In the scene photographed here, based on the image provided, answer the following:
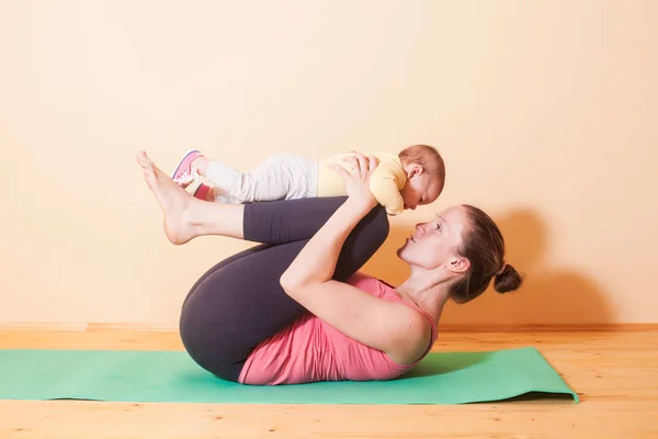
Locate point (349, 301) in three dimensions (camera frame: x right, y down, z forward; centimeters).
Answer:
(7, 27, 242)

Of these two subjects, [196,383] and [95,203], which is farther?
[95,203]

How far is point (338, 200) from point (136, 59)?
1570 mm

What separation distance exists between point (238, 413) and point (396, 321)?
0.59 m

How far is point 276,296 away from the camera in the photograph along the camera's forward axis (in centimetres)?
246

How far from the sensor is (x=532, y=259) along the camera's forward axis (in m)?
3.68

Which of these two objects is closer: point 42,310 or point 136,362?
point 136,362

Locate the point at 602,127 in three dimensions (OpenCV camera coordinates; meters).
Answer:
(1.34, -0.45, 3.62)

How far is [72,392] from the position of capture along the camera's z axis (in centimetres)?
251

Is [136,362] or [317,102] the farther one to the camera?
[317,102]

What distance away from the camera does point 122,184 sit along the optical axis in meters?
3.56

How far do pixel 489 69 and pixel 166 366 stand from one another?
2032mm

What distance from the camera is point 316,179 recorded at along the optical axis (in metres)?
2.61

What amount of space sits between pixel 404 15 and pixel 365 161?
129 cm

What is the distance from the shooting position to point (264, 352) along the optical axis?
2.55 m

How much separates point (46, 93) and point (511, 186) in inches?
90.5

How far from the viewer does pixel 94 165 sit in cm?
357

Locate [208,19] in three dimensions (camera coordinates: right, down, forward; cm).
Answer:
(-57, -95, 350)

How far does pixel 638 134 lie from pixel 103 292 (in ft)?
8.99

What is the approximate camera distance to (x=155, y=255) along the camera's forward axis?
3.61 m

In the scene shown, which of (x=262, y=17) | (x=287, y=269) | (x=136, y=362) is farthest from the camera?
(x=262, y=17)

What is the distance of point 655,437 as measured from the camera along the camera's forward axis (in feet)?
7.26

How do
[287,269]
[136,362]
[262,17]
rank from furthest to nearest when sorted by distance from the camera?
[262,17], [136,362], [287,269]
